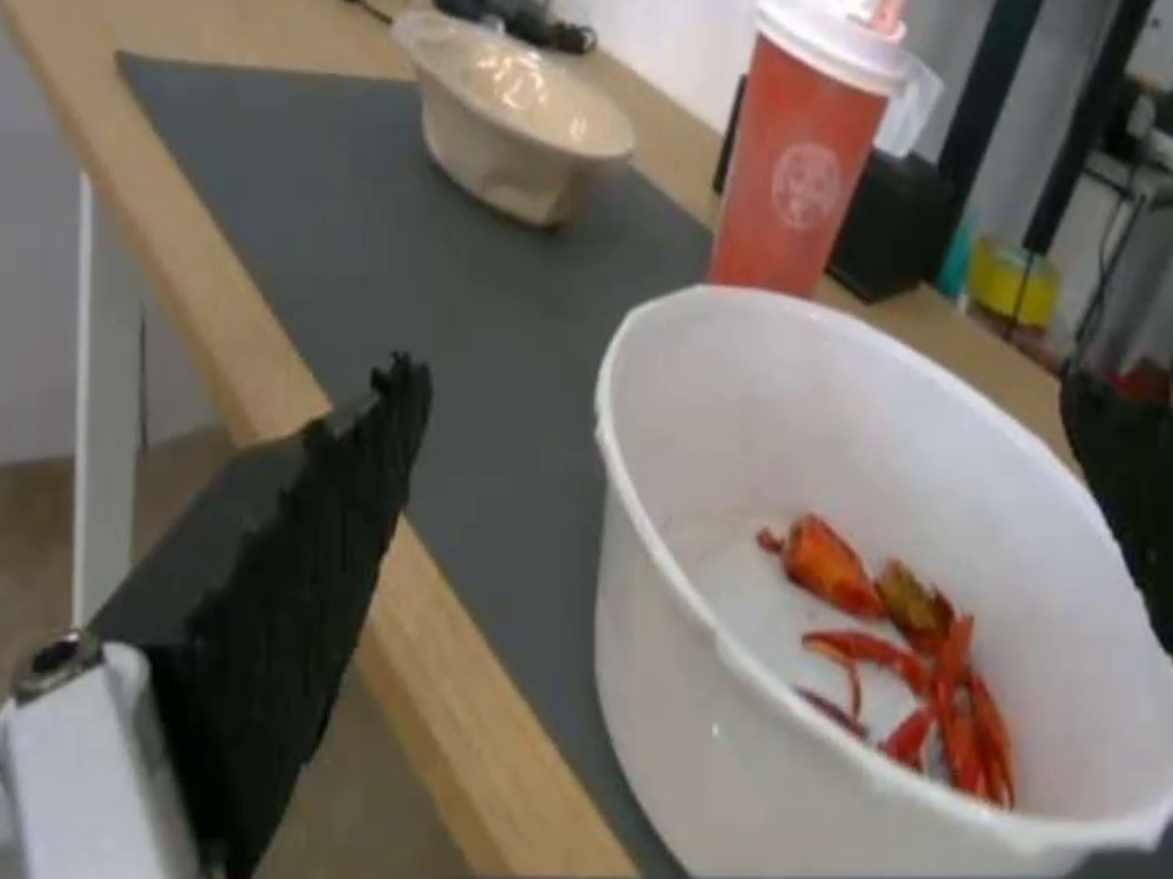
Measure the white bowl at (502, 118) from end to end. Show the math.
True size ≈ 16.3 cm
Edges: (403, 49), (586, 177)
Size in pixels = √((586 − 403)² + (177 − 49)²) = 223 px
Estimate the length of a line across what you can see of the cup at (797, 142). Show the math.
True size ≈ 7.3 cm
Edges: (736, 131), (866, 155)
Size in pixels = √((866 − 736)² + (155 − 131)²) = 132 px
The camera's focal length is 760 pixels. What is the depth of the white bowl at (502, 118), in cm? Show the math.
Distance = focal length × true size ÷ size in pixels = 760 × 16.3 ÷ 223 = 55.6 cm
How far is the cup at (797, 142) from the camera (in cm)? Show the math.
Distance = focal length × true size ÷ size in pixels = 760 × 7.3 ÷ 132 = 42.0 cm
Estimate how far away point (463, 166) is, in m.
0.56
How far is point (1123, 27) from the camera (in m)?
1.22
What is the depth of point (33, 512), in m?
1.22
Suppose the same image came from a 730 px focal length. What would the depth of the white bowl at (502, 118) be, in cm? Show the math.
Distance = focal length × true size ÷ size in pixels = 730 × 16.3 ÷ 223 = 53.4 cm
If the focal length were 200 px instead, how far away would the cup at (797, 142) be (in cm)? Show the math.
Distance = focal length × true size ÷ size in pixels = 200 × 7.3 ÷ 132 = 11.1 cm
